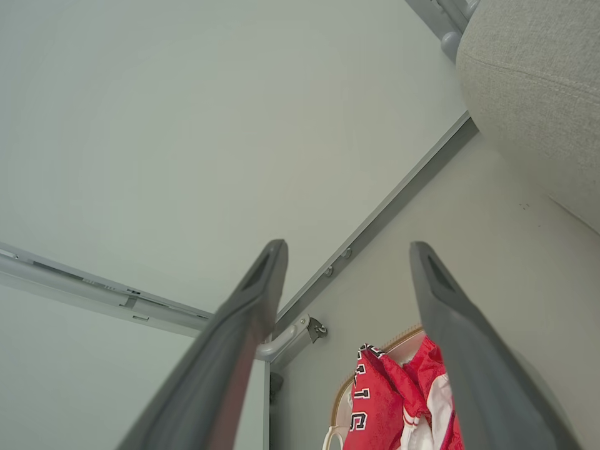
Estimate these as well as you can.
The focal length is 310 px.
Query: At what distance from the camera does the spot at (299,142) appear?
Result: Close to 68.9 centimetres.
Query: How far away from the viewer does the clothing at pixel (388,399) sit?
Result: Roughly 41.3 centimetres from the viewpoint.
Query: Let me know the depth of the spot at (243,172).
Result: The camera is 72.7 centimetres from the spot at (243,172).
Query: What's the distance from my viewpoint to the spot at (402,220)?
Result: I'd say 80.7 centimetres.
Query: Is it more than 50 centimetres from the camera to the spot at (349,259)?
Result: yes
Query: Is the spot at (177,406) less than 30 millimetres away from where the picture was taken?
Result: no
